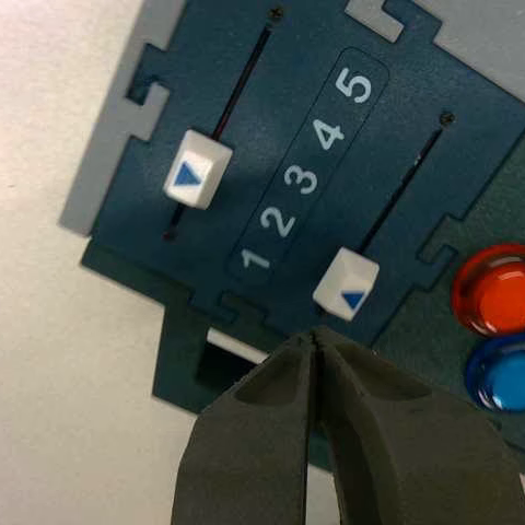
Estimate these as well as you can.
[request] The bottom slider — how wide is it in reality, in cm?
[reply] 1.5 centimetres
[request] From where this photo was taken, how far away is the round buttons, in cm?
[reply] 14.9 centimetres
